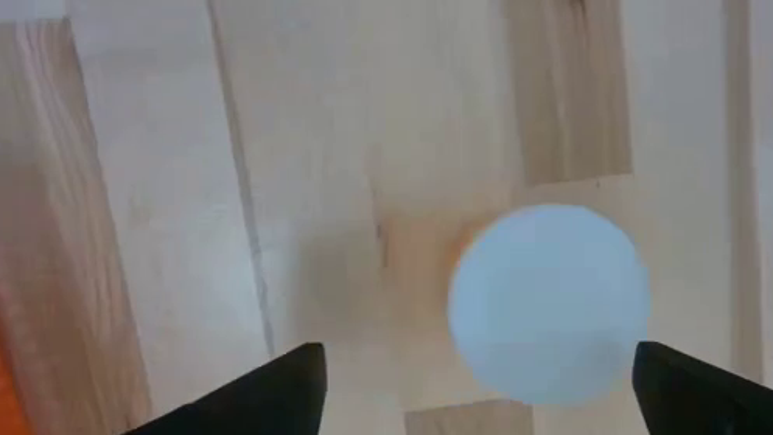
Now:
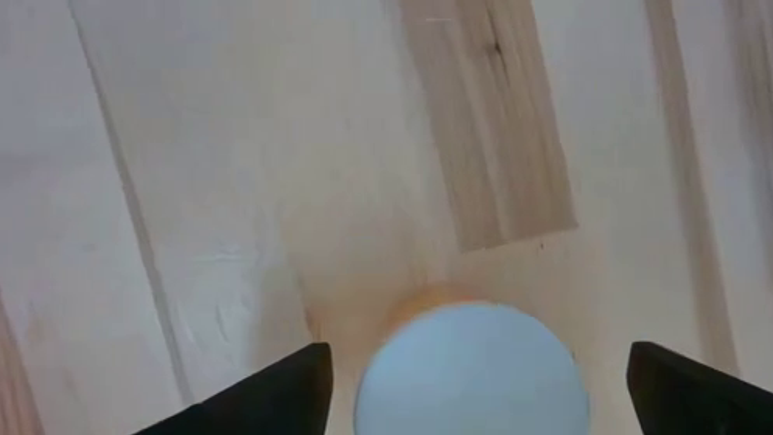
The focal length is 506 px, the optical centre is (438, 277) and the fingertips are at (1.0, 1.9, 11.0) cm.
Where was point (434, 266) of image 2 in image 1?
[501, 195]
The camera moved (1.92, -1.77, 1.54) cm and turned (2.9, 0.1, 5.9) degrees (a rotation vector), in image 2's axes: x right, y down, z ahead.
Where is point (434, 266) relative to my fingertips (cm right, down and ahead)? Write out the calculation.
Match in image 1: (501, 195)
Lens distortion: small
Without the rotation = (501, 195) rotated by (-2.9, -0.1, -5.9) degrees = (492, 215)
Disparity in x = 492 - 434 = 58 px
Pixels from centre = 492 - 438 = 54 px
Depth = (focal length * move right - pixels from centre * move ahead) / disparity = (506 * 1.92 - 54 * 1.54) / 58 = (971.52 - 83.16) / 58 = 888.36 / 58 = 15.3 cm
Right of the camera = (x - centre x) * depth / focal length = (434 - 438) * 15.3 / 506 = -0.1 cm
Down from the camera = (y - centre y) * depth / focal length = (266 - 277) * 15.3 / 506 = -0.3 cm
From the fingertips = (right, down, depth) - fingertips = (-0.1, -0.3, 15.3) - (1.0, 1.9, 11.0) = (-1.1, -2.2, 4.3) cm
Between the fingers? no
